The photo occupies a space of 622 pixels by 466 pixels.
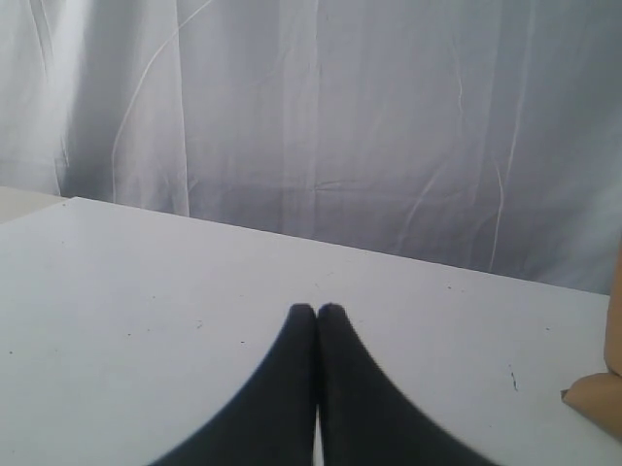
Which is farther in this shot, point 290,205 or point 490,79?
point 290,205

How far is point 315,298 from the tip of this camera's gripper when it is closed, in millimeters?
478

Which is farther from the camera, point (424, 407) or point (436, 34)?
point (436, 34)

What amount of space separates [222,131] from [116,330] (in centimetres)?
43.6

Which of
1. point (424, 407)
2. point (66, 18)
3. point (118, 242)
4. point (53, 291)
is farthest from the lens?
point (66, 18)

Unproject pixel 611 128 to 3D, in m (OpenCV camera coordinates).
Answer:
(0.440, -0.121, 0.705)

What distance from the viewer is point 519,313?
1.971 ft

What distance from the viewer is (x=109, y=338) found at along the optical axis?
1.591 feet

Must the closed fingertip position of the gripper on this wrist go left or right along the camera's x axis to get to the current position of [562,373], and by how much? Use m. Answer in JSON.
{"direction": "right", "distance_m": 0.255}

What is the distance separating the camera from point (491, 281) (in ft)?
2.235

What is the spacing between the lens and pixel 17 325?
49.4 centimetres

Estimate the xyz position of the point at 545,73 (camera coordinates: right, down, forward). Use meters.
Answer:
(0.343, -0.202, 0.703)

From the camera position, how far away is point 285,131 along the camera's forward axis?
32.16 inches

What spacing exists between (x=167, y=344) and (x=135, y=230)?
0.306m

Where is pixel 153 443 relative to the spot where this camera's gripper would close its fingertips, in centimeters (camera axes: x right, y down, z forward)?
(-12.1, 14.4, 24.7)

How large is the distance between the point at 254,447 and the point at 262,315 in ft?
1.622

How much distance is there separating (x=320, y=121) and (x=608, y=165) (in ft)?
1.455

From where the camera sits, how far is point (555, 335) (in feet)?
1.832

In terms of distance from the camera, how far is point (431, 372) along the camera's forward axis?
1.554 ft

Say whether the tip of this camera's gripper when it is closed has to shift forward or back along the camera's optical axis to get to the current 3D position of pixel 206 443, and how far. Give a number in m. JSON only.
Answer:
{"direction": "back", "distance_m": 0.056}

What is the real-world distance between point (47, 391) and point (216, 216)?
20.29 inches

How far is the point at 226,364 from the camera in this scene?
46.0cm

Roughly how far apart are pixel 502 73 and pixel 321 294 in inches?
16.90

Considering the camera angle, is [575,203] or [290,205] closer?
[575,203]

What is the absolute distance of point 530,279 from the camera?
81.2 cm

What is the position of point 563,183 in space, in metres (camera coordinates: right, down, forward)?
(0.392, -0.043, 0.748)

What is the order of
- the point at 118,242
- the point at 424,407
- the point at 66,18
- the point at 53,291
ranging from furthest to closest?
1. the point at 66,18
2. the point at 118,242
3. the point at 53,291
4. the point at 424,407
